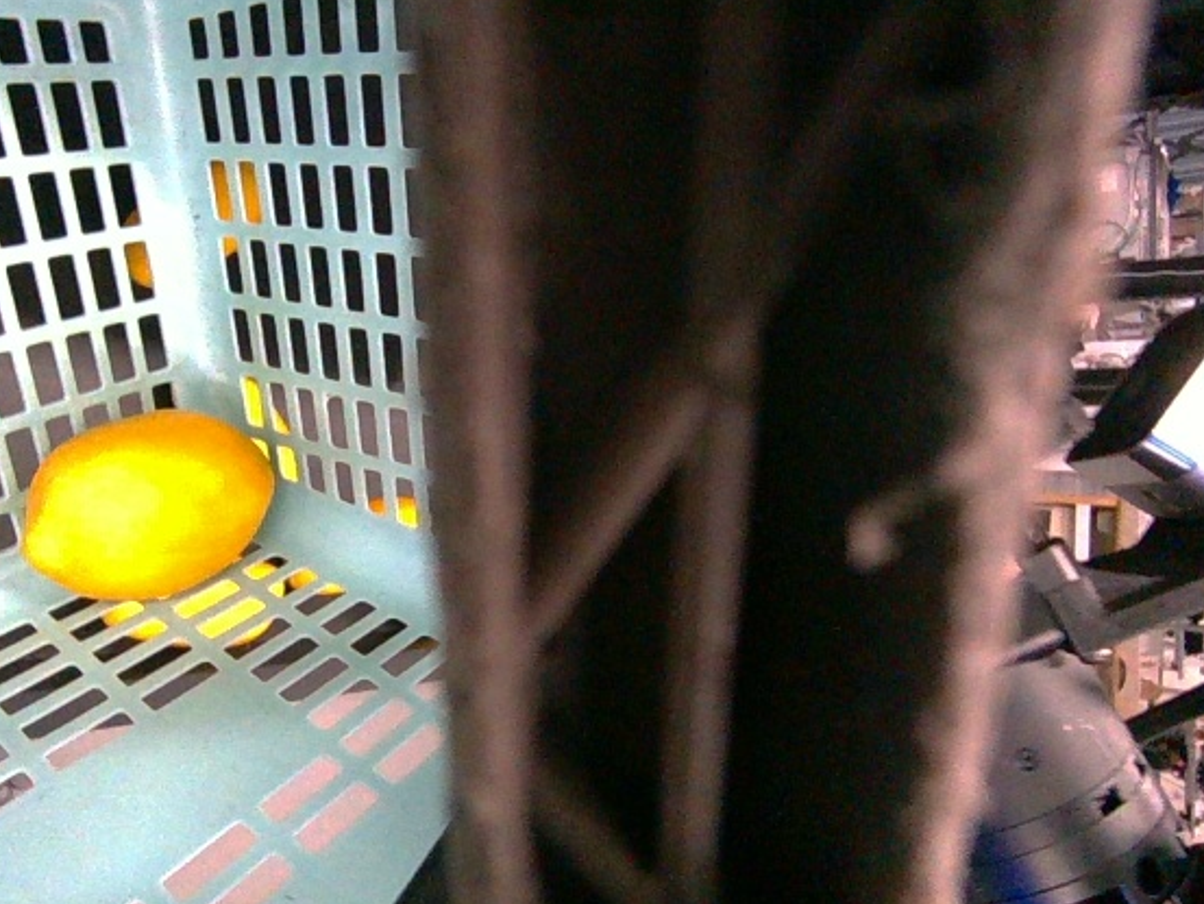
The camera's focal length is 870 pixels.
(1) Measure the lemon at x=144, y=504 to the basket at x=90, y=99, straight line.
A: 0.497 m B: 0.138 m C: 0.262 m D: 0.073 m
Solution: B: 0.138 m
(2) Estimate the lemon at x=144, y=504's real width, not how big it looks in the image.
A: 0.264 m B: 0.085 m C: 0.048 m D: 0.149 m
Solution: B: 0.085 m
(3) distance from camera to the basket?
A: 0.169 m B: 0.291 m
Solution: B: 0.291 m
